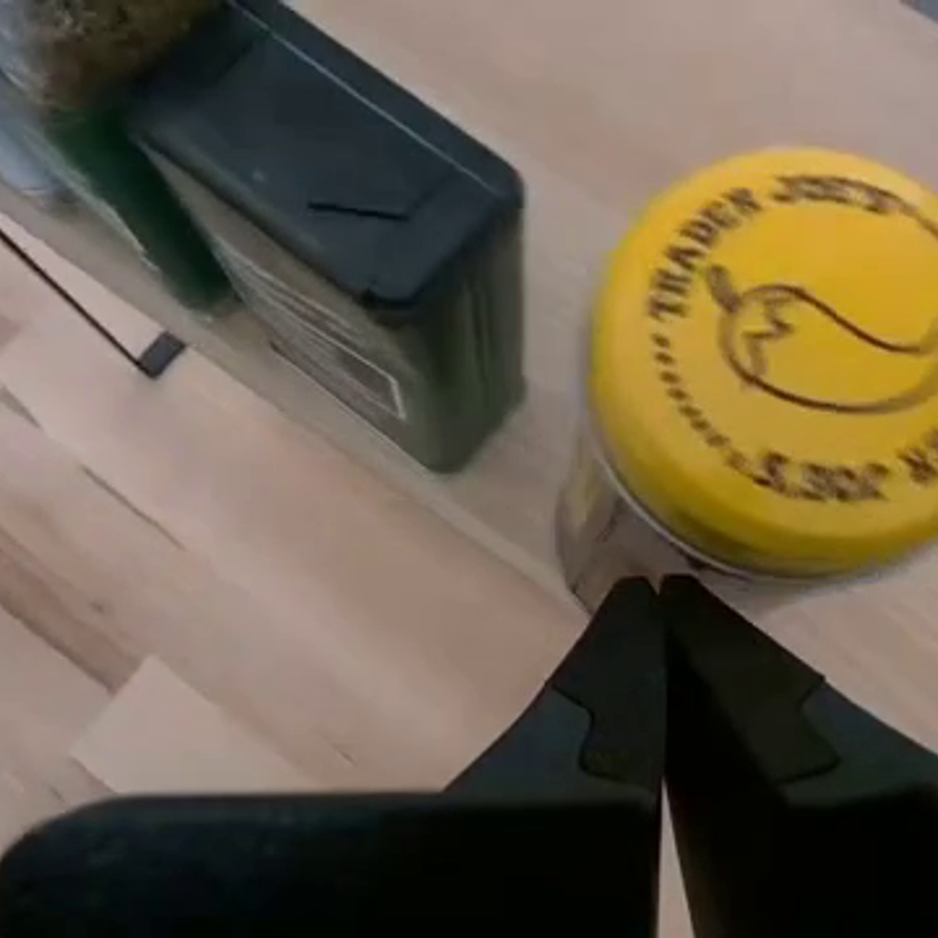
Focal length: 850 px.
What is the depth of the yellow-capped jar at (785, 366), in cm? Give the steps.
True span ≈ 4.4 cm
Endpoints: (760, 152), (811, 576)
Apparent span = sqrt((811 - 760)^2 + (576 - 152)^2) = 427 px
Distance from the camera = focal length * true span / apparent span = 850 * 4.4 / 427 = 8.8 cm
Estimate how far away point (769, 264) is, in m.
0.09
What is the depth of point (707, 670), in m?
0.08
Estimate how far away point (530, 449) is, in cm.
19.8
